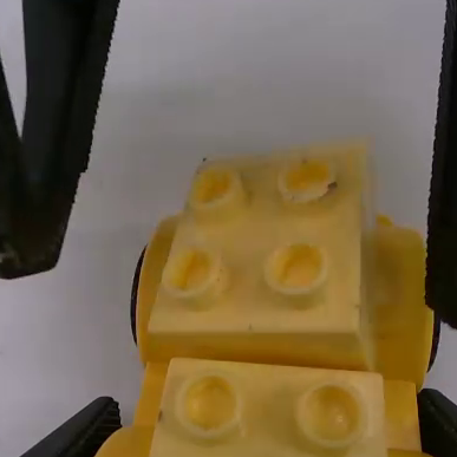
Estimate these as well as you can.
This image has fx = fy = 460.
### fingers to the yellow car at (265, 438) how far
approximately 3.3 centimeters

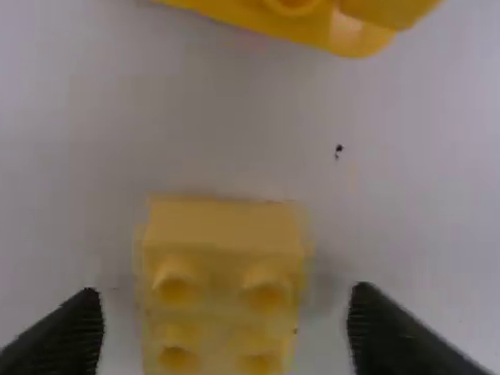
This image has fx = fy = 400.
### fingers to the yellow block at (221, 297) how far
approximately 1.9 centimeters

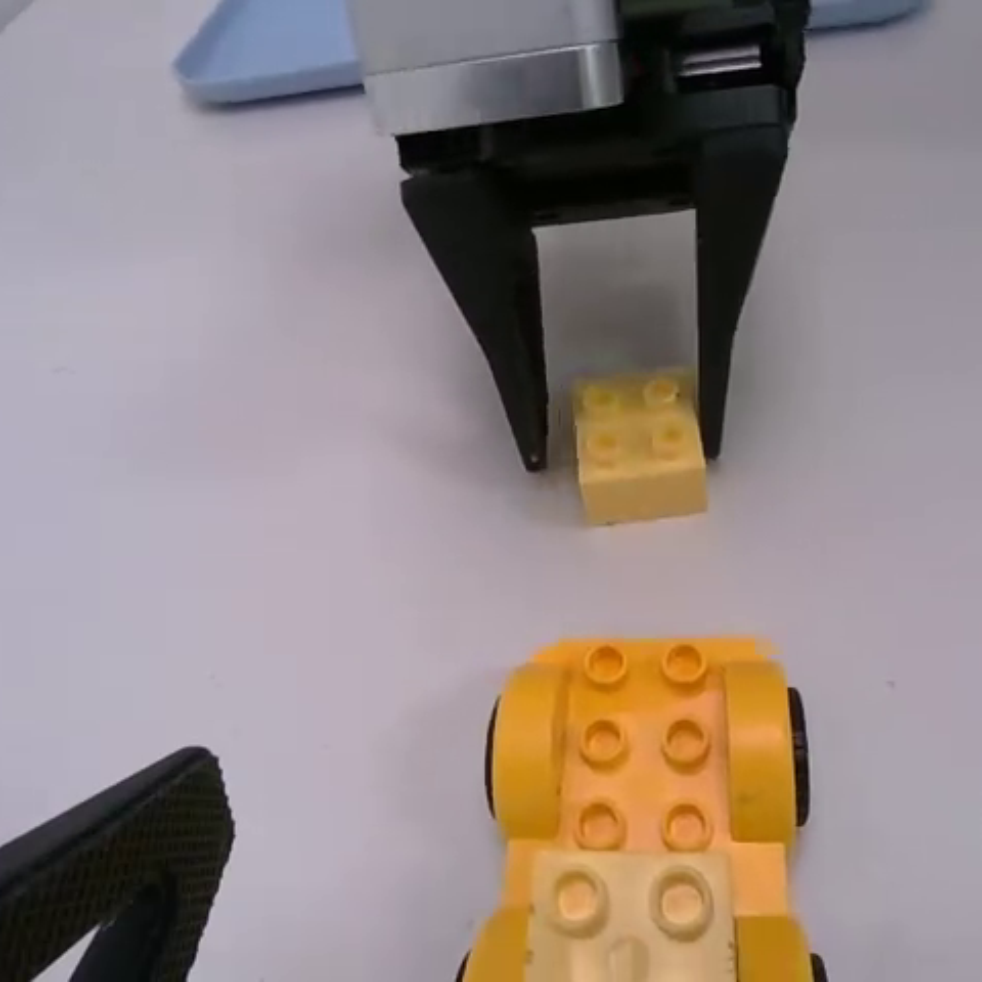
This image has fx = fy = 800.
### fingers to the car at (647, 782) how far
approximately 6.0 centimeters

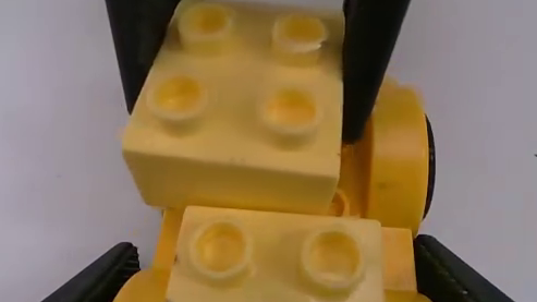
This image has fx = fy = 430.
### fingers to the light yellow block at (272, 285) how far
approximately 3.5 centimeters

